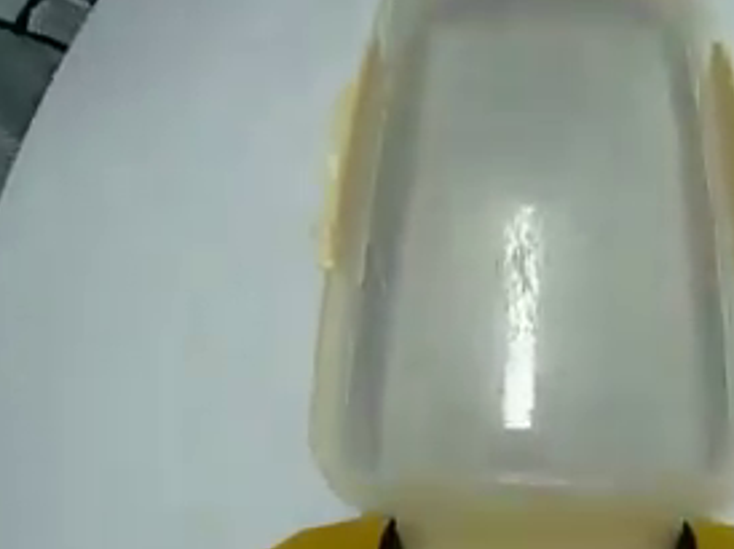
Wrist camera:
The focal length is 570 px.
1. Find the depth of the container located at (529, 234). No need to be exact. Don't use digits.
fourteen centimetres
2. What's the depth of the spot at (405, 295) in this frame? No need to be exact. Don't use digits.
fifteen centimetres
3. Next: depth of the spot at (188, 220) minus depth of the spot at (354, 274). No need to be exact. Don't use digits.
four centimetres
